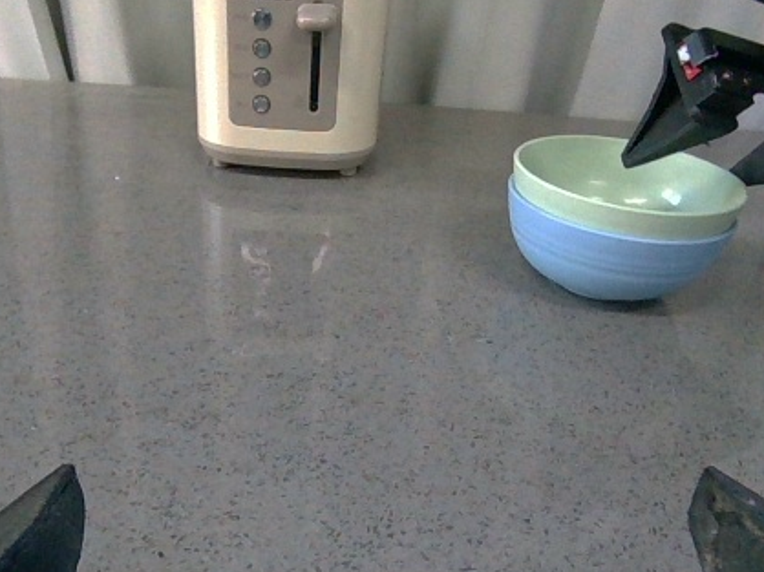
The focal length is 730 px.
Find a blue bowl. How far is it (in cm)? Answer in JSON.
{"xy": [616, 254], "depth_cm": 40.3}
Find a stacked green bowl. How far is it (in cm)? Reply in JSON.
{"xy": [629, 181], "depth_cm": 49.9}
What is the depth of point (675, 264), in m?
0.407
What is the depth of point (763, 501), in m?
0.091
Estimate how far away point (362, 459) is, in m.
0.322
